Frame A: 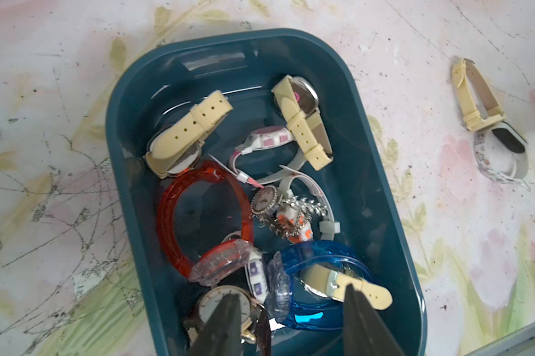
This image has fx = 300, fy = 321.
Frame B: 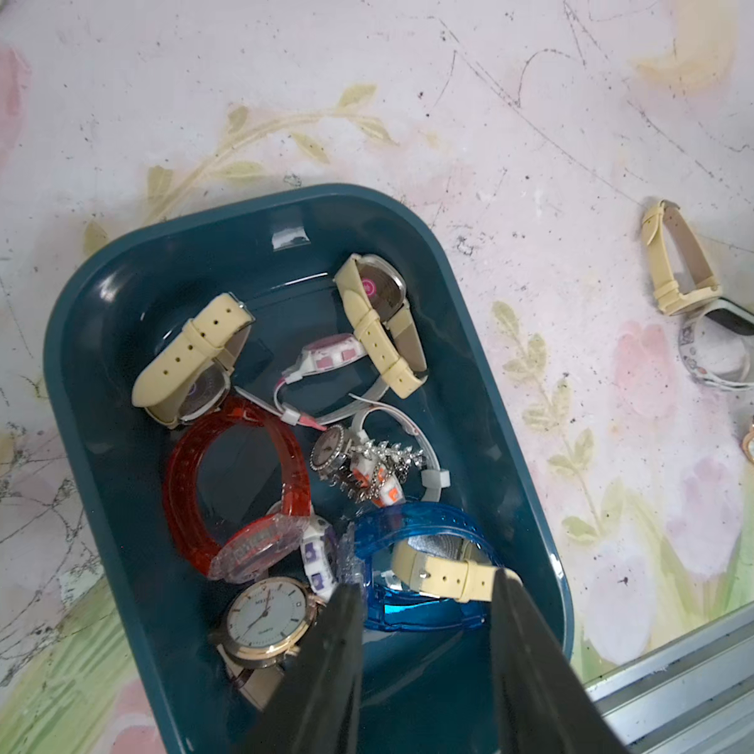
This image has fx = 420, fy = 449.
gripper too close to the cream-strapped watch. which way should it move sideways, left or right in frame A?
right
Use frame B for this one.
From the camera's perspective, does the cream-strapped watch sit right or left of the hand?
right
